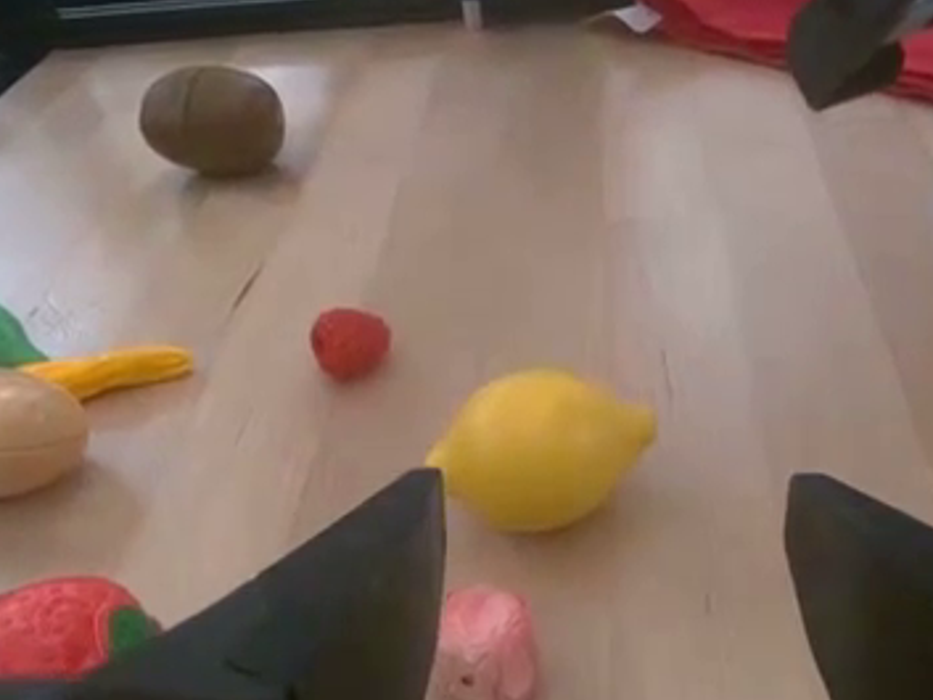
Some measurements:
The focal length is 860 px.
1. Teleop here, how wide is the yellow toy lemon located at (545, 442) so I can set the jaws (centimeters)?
4.4
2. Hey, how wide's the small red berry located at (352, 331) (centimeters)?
2.5
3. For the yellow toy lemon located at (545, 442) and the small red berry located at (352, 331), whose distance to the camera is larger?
small red berry
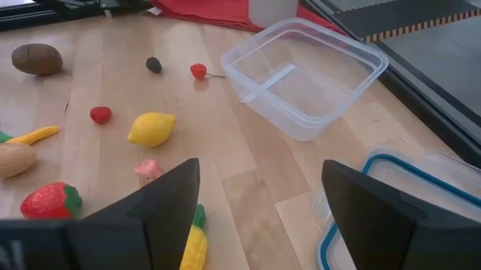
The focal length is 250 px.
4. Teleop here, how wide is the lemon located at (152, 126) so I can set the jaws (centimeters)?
4.6
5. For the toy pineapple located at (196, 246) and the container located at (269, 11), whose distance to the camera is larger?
container
